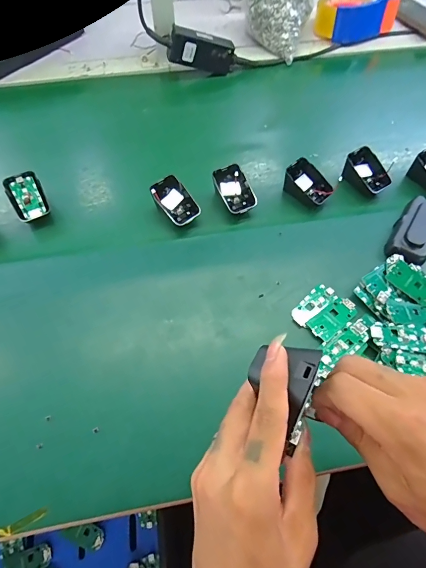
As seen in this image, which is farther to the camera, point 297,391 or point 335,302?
point 335,302

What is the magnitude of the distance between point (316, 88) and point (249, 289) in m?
0.574

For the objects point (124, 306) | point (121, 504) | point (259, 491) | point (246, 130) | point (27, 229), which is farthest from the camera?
point (246, 130)

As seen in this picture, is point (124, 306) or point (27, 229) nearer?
point (124, 306)

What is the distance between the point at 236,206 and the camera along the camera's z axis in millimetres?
501

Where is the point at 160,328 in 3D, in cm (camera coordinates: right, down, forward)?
(-6.1, 5.3, 41.6)

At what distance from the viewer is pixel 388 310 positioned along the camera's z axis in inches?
16.23

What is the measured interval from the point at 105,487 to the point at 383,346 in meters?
0.324

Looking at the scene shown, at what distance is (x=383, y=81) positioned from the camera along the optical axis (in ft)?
2.513

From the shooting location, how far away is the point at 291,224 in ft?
1.616

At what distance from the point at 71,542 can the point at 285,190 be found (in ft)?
1.937

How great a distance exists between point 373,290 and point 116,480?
13.84 inches

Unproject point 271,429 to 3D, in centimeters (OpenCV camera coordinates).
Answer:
(3.2, 8.0, 19.4)

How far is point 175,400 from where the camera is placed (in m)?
0.382

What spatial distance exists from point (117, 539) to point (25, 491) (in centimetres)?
22.8

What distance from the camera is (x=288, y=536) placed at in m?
0.194

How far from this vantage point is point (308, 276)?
0.449 meters

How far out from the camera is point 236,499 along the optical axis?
0.178 metres

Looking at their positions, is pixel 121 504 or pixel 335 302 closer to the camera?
pixel 121 504

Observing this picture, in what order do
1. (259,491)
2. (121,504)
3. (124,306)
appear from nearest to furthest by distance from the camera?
(259,491)
(121,504)
(124,306)

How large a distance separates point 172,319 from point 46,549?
0.387m

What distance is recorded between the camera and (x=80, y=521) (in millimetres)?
329

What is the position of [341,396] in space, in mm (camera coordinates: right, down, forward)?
(76, 66, 208)
